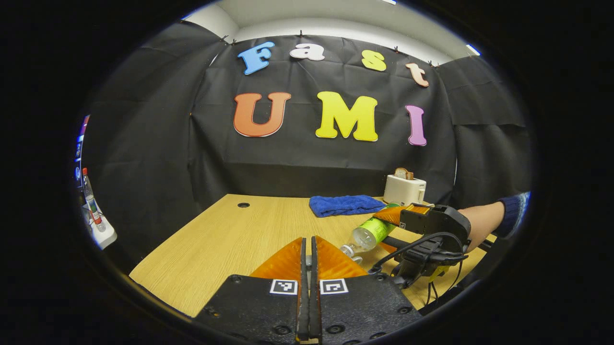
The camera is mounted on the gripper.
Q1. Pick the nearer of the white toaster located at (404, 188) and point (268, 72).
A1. the white toaster located at (404, 188)

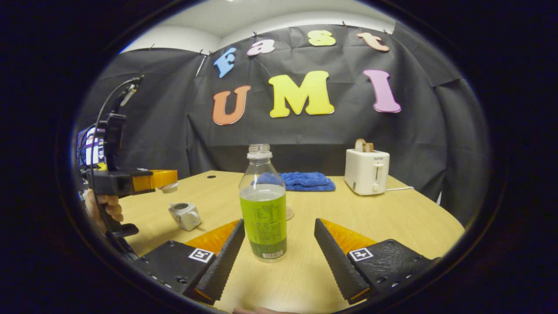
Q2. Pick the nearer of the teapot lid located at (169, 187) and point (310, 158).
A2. the teapot lid located at (169, 187)

